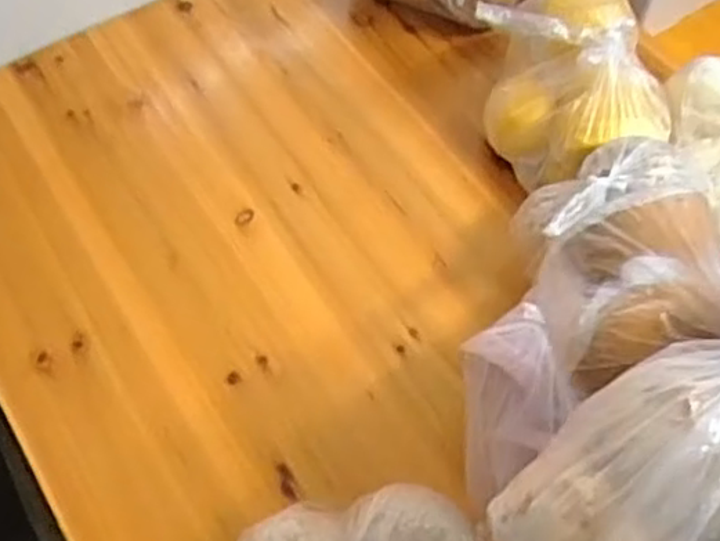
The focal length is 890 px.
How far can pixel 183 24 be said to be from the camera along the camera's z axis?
0.97m

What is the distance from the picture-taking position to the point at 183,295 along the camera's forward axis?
2.636 feet

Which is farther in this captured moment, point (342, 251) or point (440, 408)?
point (342, 251)

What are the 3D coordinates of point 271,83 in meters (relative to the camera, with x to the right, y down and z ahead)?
(-0.095, -0.201, 0.947)

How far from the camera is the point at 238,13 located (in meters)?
0.99

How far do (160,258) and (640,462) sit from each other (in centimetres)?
55.7

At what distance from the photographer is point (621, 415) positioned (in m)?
0.38

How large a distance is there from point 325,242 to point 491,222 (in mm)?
158

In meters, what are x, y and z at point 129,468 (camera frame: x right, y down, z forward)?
(-0.187, 0.160, 0.725)

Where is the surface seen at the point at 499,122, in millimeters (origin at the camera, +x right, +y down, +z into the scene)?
(131, -139, 827)

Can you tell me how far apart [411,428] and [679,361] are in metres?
0.38

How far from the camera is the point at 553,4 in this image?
774mm

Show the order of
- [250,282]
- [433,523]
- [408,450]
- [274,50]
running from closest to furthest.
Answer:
[433,523] → [408,450] → [250,282] → [274,50]

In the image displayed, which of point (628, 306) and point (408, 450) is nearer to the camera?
point (628, 306)

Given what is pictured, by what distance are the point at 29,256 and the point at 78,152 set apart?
0.12 meters

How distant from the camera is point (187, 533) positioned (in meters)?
0.70

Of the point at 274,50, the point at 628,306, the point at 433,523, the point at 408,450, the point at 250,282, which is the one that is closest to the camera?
the point at 628,306

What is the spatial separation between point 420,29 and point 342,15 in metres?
0.10

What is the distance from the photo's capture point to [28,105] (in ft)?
2.99

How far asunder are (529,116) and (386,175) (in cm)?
15.4

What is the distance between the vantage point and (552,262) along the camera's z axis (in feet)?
1.61

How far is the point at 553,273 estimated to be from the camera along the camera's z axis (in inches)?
19.18

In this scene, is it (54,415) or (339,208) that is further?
(339,208)
